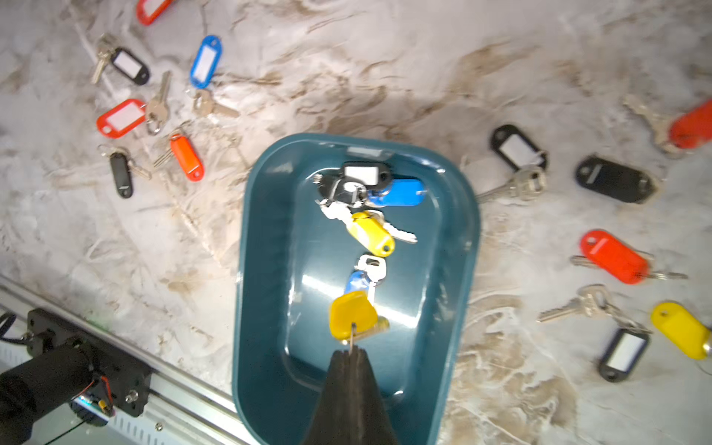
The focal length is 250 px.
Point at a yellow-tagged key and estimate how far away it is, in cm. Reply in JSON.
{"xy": [367, 229], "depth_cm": 22.3}
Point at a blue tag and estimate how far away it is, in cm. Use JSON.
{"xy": [211, 47], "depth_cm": 24.1}
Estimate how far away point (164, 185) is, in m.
0.278
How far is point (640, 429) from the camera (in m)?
0.207
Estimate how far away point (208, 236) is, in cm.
27.3
